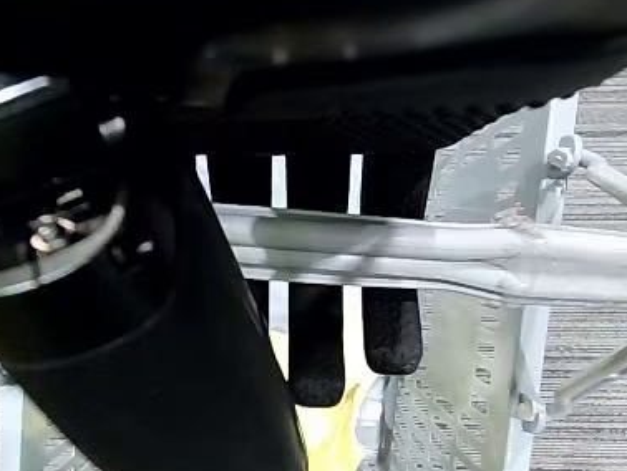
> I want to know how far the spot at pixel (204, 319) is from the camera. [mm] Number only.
63
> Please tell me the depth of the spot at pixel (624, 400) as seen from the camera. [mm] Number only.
606
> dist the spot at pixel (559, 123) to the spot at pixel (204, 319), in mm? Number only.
233
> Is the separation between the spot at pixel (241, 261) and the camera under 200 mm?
Yes
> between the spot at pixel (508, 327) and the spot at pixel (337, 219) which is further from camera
spot at pixel (508, 327)
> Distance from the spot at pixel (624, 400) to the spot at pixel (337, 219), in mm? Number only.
660
